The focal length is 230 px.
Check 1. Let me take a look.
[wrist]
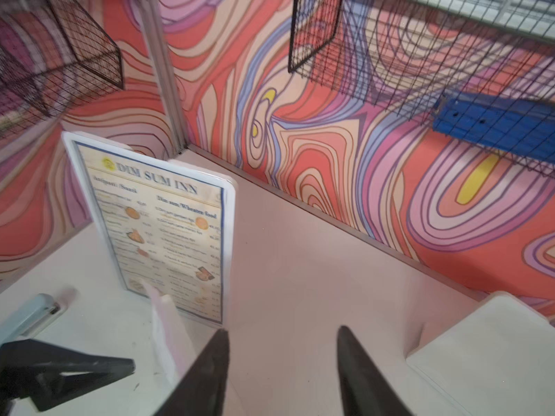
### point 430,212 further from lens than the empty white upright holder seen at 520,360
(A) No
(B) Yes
B

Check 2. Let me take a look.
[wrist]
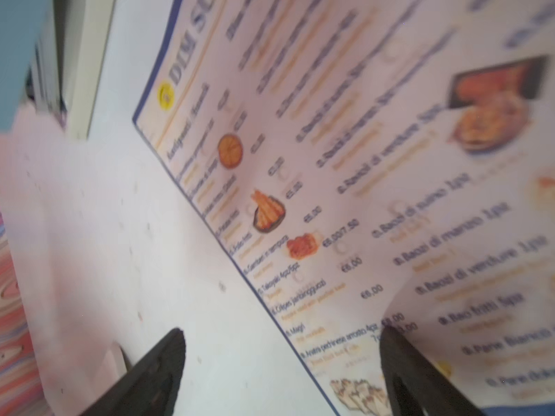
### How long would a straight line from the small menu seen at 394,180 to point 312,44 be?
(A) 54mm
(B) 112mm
A

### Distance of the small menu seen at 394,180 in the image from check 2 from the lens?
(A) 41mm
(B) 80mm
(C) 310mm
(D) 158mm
B

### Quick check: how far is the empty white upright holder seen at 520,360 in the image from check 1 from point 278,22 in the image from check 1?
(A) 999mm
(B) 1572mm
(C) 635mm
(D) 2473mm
C

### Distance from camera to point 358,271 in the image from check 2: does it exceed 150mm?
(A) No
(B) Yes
A

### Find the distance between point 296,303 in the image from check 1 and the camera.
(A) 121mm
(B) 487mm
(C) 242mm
B

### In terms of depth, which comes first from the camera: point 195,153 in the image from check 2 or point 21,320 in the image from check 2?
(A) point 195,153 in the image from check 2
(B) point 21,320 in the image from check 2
A

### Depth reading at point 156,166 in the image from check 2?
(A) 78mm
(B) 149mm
B

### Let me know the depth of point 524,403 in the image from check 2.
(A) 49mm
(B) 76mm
B

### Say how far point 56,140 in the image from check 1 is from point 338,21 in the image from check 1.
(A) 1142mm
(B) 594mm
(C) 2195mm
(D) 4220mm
B

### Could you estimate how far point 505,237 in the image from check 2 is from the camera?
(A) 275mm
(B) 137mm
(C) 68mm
C

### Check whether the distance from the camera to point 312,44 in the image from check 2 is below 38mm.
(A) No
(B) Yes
A

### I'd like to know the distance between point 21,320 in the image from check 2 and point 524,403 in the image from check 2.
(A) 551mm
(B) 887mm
B

